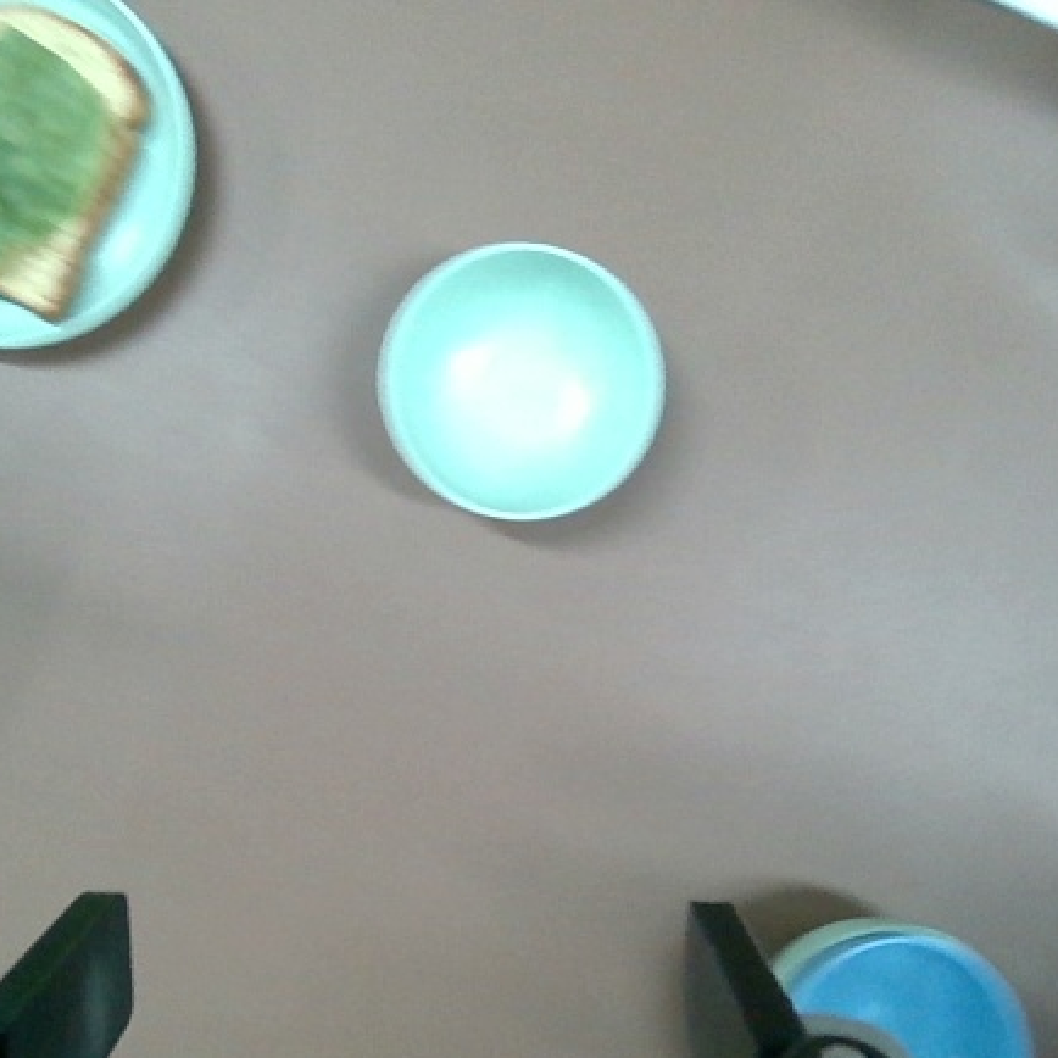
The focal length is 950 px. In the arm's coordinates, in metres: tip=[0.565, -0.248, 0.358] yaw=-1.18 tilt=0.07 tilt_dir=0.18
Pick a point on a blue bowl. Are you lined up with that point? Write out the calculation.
Blue bowl: pixel (522, 376)
Going straight down, the gripper lands at: (442, 692)
Error right in the image ≈ 0.045 m
Error up in the image ≈ 0.171 m
Image right, in the arm's axes = (cos(yaw), sin(yaw)) = (cos(-1.18), sin(-1.18)) = (0.381, -0.925)
Image up, in the arm's axes = (-sin(yaw), cos(yaw)) = (0.925, 0.381)
Move = error right · image right + error up · image up = 0.045 · (0.381, -0.925) + 0.171 · (0.925, 0.381) = (0.175, 0.024) m
Goal = tip + move = (0.565, -0.248) + (0.175, 0.024) = (0.740, -0.224) m
Length of the move = √(0.175² + 0.024²) = 0.177 m
Lined up (within 0.02 m)? 0.177 ≥ 0.02, so no
